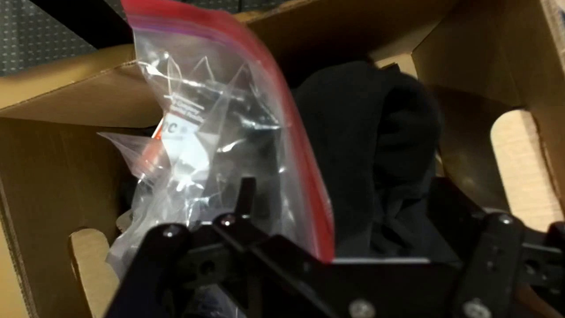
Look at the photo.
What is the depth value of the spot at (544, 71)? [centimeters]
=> 20.4 centimeters
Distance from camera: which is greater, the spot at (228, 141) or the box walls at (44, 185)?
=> the box walls at (44, 185)
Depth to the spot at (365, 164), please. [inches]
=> 8.6 inches
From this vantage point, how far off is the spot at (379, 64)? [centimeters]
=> 42.7 centimeters
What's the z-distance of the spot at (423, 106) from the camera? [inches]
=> 9.0 inches
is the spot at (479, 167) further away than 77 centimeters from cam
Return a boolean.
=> false
